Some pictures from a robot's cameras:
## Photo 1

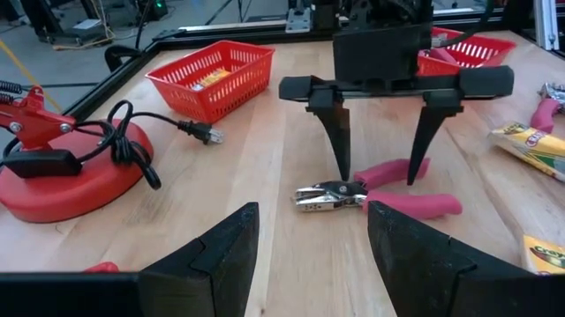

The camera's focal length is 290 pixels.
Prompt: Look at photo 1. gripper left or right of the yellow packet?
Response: left

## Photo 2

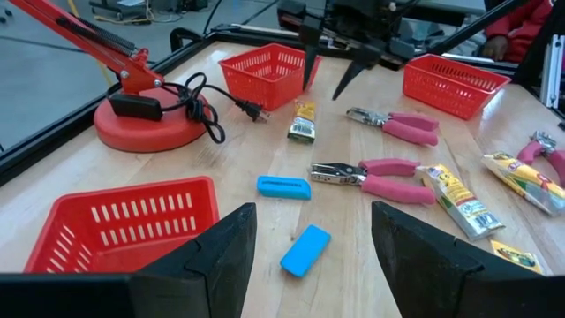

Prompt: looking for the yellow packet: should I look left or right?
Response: right

